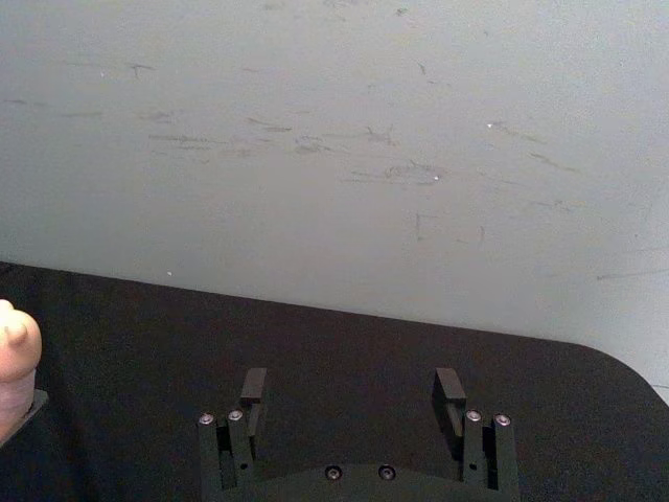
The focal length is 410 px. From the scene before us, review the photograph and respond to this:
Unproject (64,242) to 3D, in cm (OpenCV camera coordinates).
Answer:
(-29.1, -1.0, 44.4)

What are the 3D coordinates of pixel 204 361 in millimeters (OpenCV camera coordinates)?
(-108, 93, 346)

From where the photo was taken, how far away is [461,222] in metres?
0.391

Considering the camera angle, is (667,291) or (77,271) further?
(77,271)

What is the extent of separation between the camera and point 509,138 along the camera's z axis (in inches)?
14.00

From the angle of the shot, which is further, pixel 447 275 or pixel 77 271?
pixel 77 271

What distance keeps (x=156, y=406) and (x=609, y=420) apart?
1.184 feet

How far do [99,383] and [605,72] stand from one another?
0.468 meters

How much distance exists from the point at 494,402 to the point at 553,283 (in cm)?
14.3

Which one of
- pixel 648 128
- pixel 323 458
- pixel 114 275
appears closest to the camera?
pixel 323 458

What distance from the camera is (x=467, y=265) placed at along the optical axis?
1.340 feet

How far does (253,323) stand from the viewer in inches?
15.65

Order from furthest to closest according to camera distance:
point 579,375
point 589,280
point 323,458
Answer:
point 589,280
point 579,375
point 323,458

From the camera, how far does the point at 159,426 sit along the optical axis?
0.288m

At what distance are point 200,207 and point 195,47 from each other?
0.477 ft

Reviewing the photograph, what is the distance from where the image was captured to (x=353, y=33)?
33.4 cm

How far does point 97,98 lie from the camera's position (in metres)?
0.377

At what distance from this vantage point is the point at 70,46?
1.182ft

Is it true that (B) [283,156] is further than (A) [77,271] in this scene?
No

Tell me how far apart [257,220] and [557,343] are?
12.97 inches

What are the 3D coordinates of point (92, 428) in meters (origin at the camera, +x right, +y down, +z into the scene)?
(-0.165, 0.122, 0.281)

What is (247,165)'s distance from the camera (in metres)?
0.389

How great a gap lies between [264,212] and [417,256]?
157 millimetres
